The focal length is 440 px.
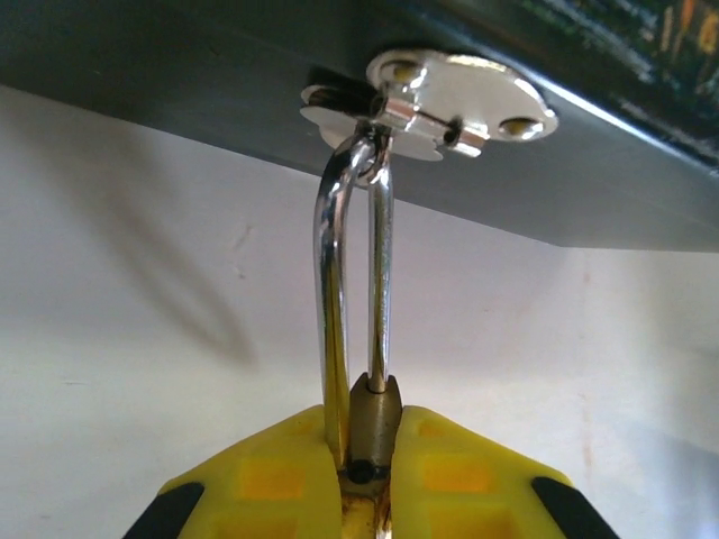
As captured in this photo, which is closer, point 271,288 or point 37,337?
point 37,337

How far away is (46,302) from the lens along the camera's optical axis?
98mm

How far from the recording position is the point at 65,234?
98 mm

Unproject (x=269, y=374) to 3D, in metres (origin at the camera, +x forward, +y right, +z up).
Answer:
(0.122, -0.025, -0.029)

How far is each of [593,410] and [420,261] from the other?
10.9 centimetres

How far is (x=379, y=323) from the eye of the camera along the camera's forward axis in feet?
0.262

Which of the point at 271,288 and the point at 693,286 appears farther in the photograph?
the point at 693,286

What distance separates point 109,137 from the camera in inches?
3.95

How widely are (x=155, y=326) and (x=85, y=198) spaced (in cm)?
3.4

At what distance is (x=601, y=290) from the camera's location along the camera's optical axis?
18.0 cm

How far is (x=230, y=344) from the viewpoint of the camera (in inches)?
4.59

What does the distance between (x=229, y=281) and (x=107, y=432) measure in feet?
0.152

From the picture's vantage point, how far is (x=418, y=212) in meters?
0.138

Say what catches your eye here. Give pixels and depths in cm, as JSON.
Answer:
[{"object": "shiny metal plate", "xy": [472, 96], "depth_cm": 5.0}, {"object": "padlock", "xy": [374, 425], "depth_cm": 8.1}]

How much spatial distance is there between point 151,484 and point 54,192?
74mm

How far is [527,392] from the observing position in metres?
0.166

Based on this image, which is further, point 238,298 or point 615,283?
point 615,283

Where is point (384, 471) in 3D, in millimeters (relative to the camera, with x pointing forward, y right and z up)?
(74, 4, -34)
